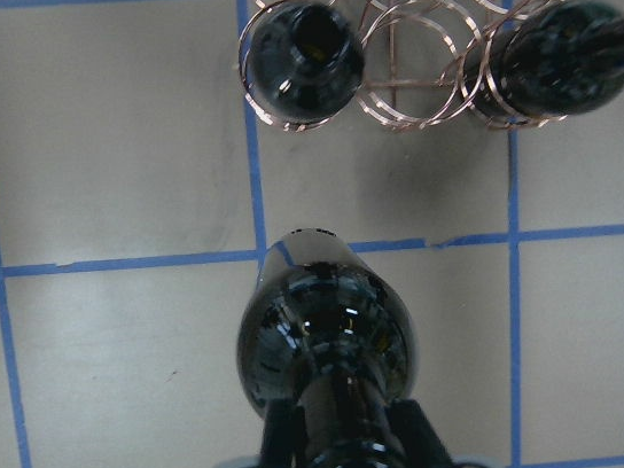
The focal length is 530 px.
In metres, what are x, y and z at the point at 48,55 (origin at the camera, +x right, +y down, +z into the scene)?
(-0.231, -0.157, 0.462)

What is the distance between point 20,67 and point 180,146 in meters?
0.155

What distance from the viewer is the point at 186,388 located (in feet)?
1.664

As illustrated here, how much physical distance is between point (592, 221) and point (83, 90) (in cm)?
48.3

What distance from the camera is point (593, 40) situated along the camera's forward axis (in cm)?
29.0

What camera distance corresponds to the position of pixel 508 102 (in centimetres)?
37.1

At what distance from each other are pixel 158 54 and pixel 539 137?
1.156ft

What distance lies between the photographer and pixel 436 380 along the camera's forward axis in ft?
1.696

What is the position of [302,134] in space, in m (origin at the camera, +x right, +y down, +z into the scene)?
(-0.009, -0.090, 0.480)

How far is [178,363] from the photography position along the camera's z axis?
19.83 inches

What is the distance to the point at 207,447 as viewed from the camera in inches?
20.33

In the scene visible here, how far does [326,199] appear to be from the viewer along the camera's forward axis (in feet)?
1.603

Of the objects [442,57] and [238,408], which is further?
[238,408]

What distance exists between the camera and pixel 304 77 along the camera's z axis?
0.988ft

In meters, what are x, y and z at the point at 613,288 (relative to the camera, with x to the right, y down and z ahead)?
(0.290, 0.053, 0.512)

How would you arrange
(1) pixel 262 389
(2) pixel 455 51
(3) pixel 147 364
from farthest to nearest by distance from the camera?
(3) pixel 147 364, (2) pixel 455 51, (1) pixel 262 389

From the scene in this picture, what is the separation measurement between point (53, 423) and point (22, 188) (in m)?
0.226

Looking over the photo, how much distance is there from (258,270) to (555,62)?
0.297m

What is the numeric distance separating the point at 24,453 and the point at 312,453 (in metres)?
0.505

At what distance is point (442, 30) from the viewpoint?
46.9 centimetres

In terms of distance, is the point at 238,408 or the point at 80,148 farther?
the point at 238,408

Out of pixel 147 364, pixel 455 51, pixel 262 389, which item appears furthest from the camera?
pixel 147 364
